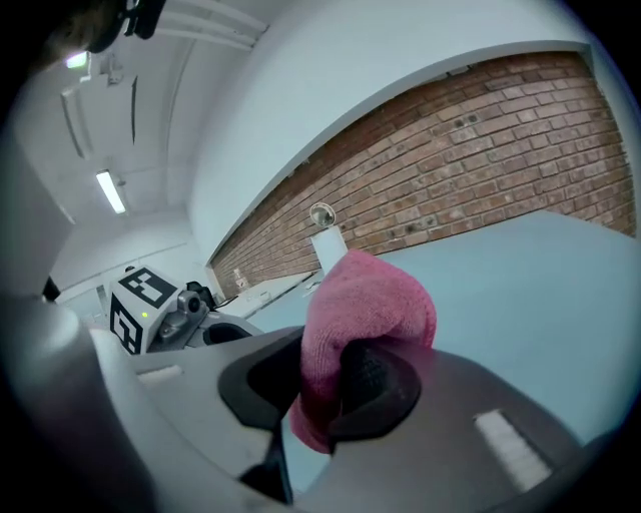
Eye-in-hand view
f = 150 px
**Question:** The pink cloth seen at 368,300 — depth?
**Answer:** 8.3 cm

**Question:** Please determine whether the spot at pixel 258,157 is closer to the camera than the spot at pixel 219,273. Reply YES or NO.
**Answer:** YES

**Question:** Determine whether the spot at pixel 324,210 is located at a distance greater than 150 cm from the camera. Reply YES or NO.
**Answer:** NO

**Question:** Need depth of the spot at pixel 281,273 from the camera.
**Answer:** 134.3 cm

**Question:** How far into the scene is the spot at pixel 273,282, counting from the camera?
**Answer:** 124.5 cm

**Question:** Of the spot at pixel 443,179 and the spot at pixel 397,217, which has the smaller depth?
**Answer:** the spot at pixel 443,179

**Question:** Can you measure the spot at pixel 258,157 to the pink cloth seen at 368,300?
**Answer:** 116.5 cm

